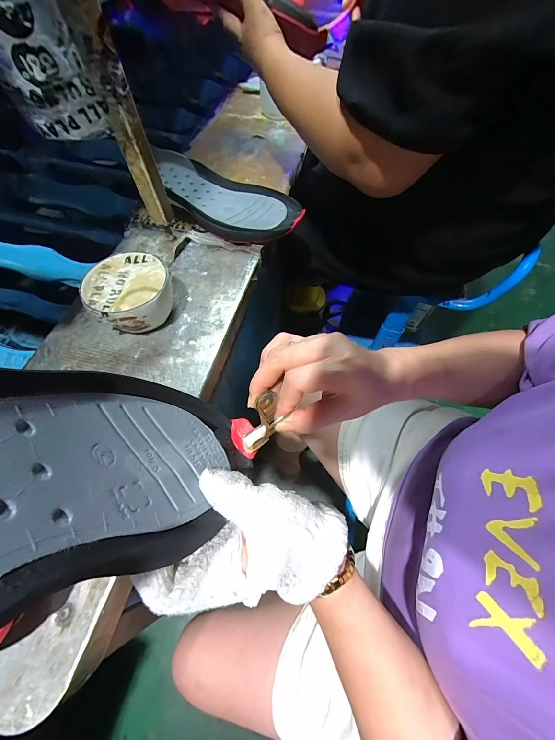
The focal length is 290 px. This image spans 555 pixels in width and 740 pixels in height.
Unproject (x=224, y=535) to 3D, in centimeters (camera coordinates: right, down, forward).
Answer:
(-3.6, 11.1, 19.8)

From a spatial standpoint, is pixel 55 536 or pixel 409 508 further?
pixel 409 508

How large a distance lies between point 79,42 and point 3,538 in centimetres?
41.1

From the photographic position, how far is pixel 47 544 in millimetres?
111

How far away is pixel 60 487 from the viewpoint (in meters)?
0.130

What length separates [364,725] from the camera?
0.200 metres

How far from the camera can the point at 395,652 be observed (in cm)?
20.9

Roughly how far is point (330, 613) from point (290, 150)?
77.1 centimetres

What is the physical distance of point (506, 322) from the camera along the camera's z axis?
1340mm

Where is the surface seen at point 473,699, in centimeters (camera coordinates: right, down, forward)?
(11.2, 18.9, 16.9)

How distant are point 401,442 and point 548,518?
0.752 feet

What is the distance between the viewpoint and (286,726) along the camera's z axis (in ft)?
1.076

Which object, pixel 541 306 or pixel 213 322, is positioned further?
pixel 541 306

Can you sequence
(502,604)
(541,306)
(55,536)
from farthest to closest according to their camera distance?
(541,306) > (502,604) > (55,536)

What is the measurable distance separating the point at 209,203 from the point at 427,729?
0.643 meters

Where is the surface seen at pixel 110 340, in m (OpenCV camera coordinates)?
(-0.230, -0.041, 0.406)

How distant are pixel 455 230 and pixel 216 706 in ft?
2.233

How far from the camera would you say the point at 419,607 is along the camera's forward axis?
225mm

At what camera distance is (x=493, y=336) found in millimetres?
310

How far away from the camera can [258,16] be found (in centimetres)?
40.8

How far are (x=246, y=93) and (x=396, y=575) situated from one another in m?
1.099

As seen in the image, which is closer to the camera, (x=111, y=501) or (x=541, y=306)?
(x=111, y=501)

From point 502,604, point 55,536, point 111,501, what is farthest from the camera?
point 502,604
